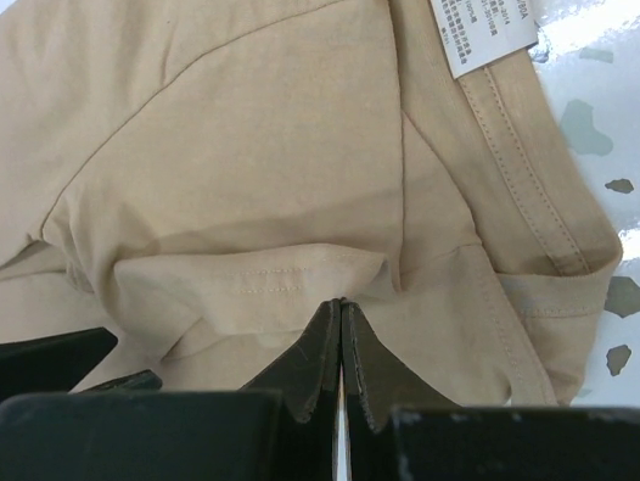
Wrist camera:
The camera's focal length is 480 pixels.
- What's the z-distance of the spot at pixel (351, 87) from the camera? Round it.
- 7 inches
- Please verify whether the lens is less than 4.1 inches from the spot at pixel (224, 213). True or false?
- false
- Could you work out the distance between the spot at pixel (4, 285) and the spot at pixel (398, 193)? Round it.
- 10 inches
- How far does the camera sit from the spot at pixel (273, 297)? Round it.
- 8 inches
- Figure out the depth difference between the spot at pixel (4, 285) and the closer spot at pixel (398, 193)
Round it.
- 5 inches
